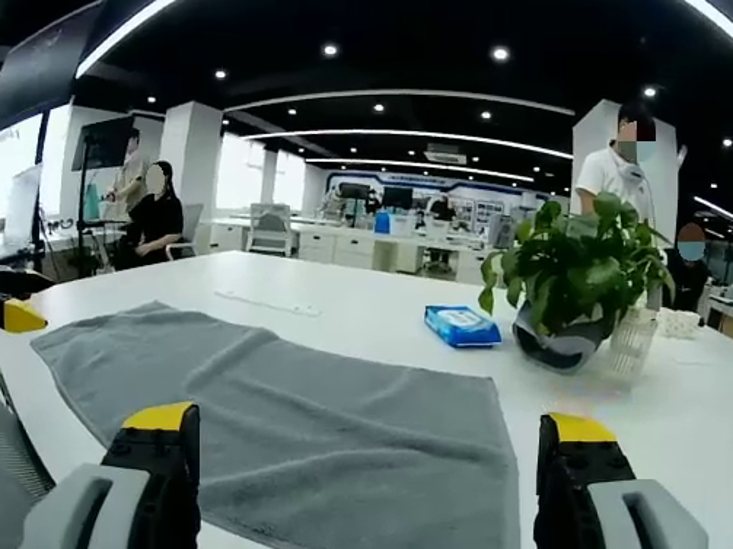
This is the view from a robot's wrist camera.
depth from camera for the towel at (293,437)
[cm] Around 27.4 cm.
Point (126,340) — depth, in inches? Around 15.3 in.
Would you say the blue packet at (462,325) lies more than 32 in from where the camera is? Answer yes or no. No.
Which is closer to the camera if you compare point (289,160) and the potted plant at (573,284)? The potted plant at (573,284).
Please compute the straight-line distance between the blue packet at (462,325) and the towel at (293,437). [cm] Around 39.0 cm.
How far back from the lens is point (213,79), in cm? Around 310.9 cm.
